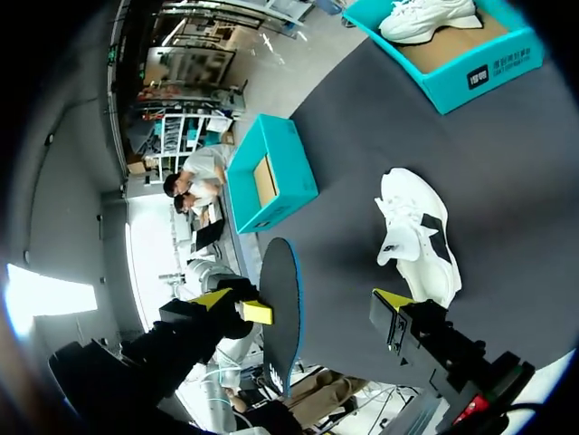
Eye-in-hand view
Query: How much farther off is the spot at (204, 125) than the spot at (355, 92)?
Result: about 2.612 meters
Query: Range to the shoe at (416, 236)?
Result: about 0.259 meters
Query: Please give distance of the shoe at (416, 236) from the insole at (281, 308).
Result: about 0.222 meters
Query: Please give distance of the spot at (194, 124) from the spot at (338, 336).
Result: about 3.943 meters
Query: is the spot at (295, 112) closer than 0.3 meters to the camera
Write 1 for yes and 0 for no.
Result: 0
